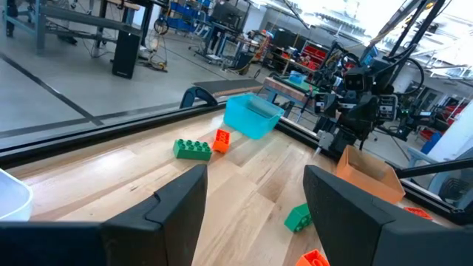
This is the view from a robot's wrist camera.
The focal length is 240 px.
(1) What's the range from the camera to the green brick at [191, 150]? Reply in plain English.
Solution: That's 42.8 cm.
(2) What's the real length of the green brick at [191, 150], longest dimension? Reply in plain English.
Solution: About 6.7 cm, I think.
